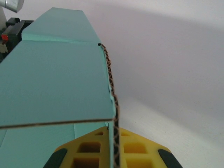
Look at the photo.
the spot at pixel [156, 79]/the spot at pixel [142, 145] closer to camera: the spot at pixel [142, 145]
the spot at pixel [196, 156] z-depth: 16.8 centimetres
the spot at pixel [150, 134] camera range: 19.3 centimetres
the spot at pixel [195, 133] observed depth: 17.3 centimetres
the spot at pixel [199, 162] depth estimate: 16.6 centimetres
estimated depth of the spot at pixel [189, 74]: 19.0 centimetres
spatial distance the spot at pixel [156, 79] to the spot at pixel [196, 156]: 11.1 centimetres
